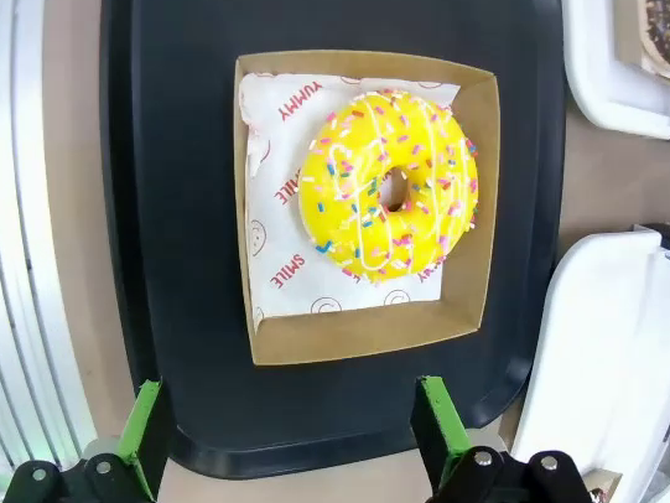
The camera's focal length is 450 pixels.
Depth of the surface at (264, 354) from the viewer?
I'd say 22.2 cm.
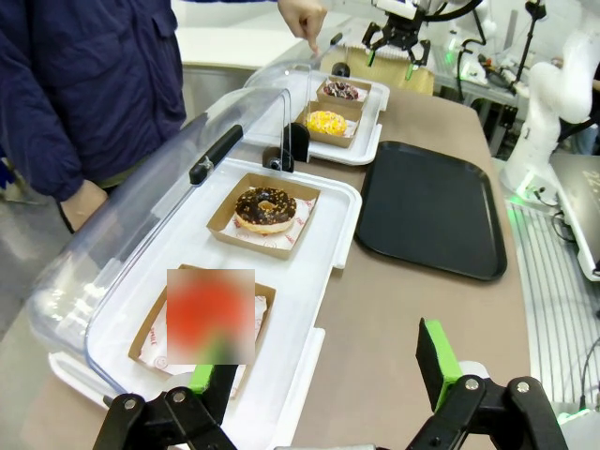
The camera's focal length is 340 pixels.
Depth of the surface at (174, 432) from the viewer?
I'd say 8.7 cm.
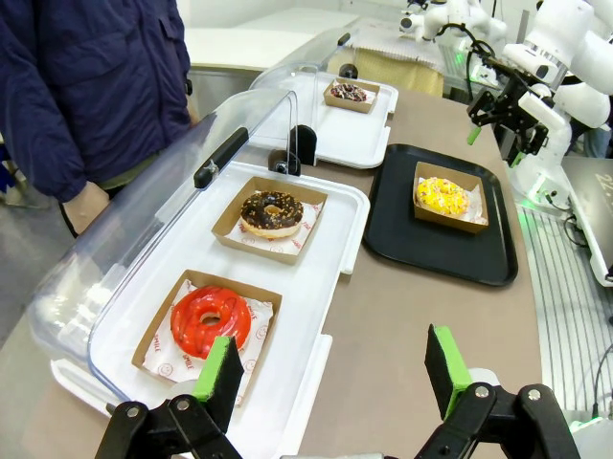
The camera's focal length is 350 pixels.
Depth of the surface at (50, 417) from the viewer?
I'd say 28.9 cm.
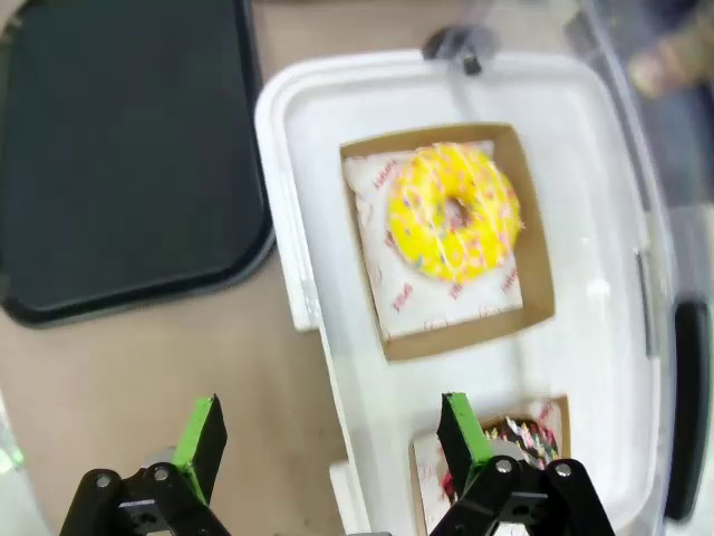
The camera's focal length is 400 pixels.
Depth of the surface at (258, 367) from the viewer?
I'd say 27.9 cm.
